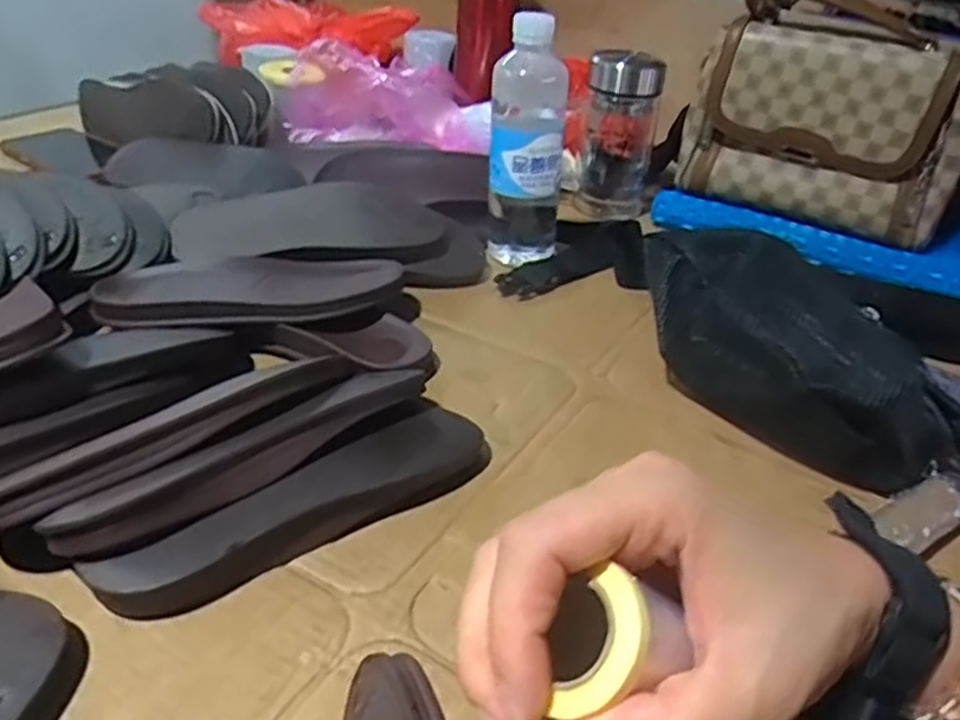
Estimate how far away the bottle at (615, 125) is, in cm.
78.5
